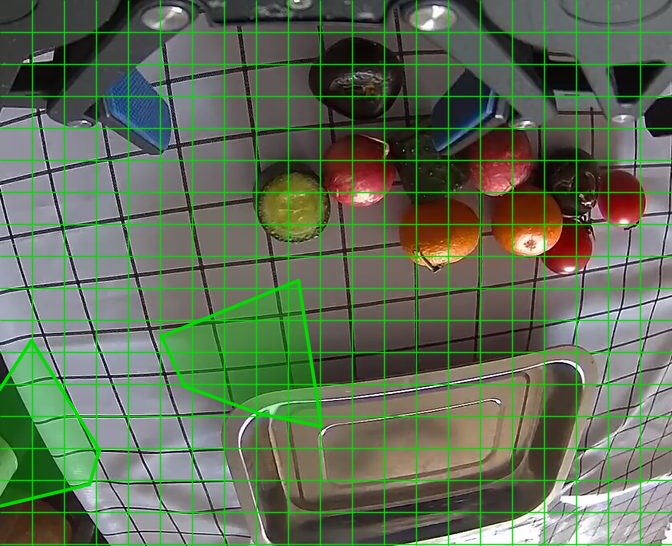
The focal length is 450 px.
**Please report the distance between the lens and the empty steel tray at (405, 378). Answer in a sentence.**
The camera sees the empty steel tray at (405, 378) at a depth of 25.8 cm.

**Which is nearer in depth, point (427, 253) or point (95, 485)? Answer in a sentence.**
Of point (427, 253) and point (95, 485), the camera is closer to point (427, 253).

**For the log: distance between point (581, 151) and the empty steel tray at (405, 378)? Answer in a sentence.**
The distance of point (581, 151) from the empty steel tray at (405, 378) is about 17.0 cm.

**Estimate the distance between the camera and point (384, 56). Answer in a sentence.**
From where the picture was taken, point (384, 56) is about 19.5 cm away.

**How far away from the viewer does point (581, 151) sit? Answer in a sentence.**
The distance from the camera to point (581, 151) is 23.5 cm.

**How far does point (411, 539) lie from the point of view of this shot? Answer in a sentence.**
The scene depth at point (411, 539) is 32.7 cm.

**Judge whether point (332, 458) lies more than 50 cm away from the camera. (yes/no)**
no

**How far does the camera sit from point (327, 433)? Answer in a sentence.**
Seen from the camera, point (327, 433) lies at a depth of 31.1 cm.

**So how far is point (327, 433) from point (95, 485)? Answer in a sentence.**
Taking depth into account, point (327, 433) and point (95, 485) are 20.4 cm apart.

